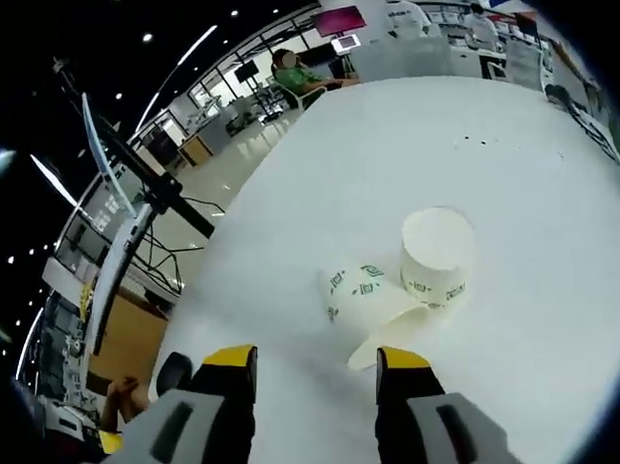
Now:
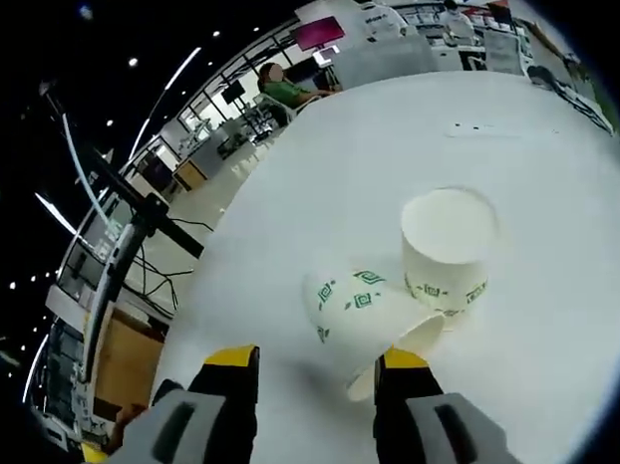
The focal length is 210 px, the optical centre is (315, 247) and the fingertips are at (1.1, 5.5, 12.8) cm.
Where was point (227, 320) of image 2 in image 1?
[238, 302]
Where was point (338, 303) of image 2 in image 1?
[347, 290]
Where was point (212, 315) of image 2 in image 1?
[223, 297]
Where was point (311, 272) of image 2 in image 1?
[320, 261]
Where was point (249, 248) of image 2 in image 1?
[263, 234]
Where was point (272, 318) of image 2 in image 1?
[283, 301]
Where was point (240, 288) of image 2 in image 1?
[252, 272]
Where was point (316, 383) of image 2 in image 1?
[321, 359]
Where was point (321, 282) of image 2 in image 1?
[333, 271]
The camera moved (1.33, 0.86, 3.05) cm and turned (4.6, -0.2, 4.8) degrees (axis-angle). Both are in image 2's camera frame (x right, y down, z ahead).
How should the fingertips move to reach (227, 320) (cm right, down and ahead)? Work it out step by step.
Same point in image 1: (238, 302)
Lens distortion: too large to triangulate
Estimated depth ≈ 23.9 cm
Right of the camera ≈ -11.2 cm
Down from the camera ≈ 9.2 cm
Offset = (right, down, depth) − fingertips = (-11.2, 9.2, 23.9) − (1.1, 5.5, 12.8) = (-12.3, 3.7, 11.1) cm
Is that point where the fingertips would close? no
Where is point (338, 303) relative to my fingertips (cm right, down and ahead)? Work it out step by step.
Same point in image 1: (347, 290)
Lens distortion: small
With the camera's turn undone = (347, 290) rotated by (-4.6, 0.2, -4.8) degrees = (353, 305)
Disparity in x = 353 − 338 = 15 px
Pixels from centre = 353 − 315 = 38 px
Depth = (focal length × move right − pixels from centre × move ahead) ÷ disparity = (210 × 1.33 − 38 × 3.05) ÷ 15 = (279.3 − 115.9) ÷ 15 = 163.4 ÷ 15 = 10.9 cm
Right of the camera = (x − centre x) × depth ÷ focal length = (338 − 315) × 10.9 ÷ 210 = 1.2 cm
Down from the camera = (y − centre y) × depth ÷ focal length = (303 − 247) × 10.9 ÷ 210 = 2.9 cm
Offset = (right, down, depth) − fingertips = (1.2, 2.9, 10.9) − (1.1, 5.5, 12.8) = (0.1, -2.6, -1.9) cm
Is that point where the fingertips would close? no
